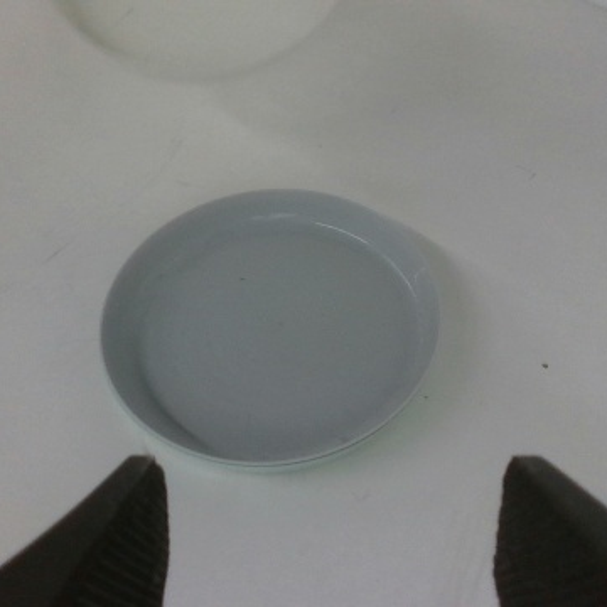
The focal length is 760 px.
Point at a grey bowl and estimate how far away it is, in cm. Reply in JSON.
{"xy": [270, 322], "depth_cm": 42.8}
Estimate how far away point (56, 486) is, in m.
0.381
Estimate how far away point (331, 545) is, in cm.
35.6
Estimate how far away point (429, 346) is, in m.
0.398
